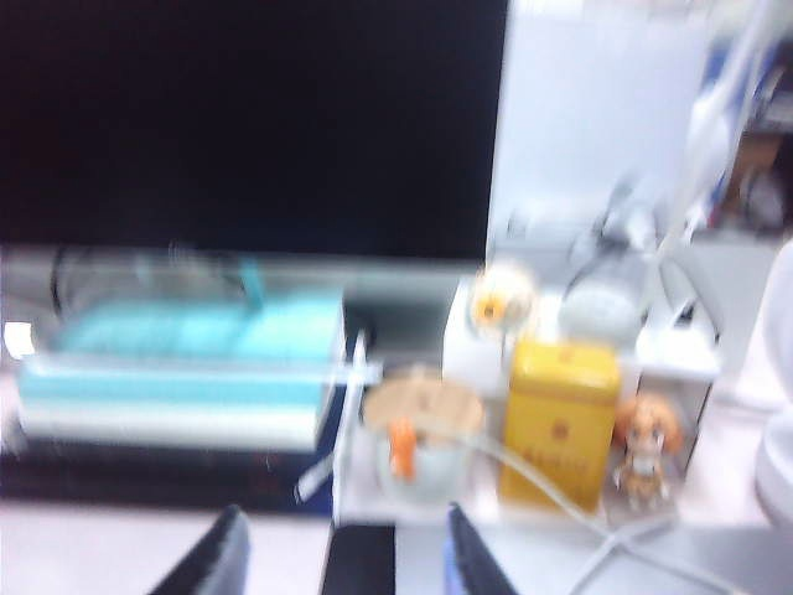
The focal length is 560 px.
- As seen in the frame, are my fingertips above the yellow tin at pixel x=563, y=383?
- No.
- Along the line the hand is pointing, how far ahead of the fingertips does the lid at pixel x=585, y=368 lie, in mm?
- Around 297 mm forward.
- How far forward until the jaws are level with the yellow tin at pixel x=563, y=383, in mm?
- That'd be 284 mm.
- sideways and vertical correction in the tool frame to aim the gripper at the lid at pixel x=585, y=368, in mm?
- Go 149 mm right and 206 mm down.
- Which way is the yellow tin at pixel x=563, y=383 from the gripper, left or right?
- The answer is right.
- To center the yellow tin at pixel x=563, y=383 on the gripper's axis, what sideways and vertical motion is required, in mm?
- Shift 129 mm right and 210 mm down.
